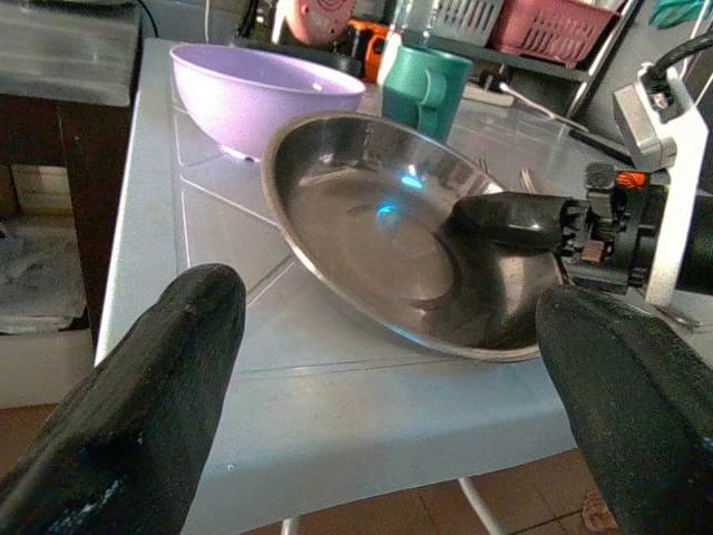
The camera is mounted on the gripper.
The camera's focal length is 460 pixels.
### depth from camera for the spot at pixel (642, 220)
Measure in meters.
0.208 meters

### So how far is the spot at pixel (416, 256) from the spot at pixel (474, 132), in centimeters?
40.8 centimeters

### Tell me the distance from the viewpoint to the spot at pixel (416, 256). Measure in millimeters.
255 millimeters

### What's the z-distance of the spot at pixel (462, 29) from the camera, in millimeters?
850 millimeters

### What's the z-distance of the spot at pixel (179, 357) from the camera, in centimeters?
6.7 centimeters

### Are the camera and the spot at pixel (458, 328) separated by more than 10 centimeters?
Yep

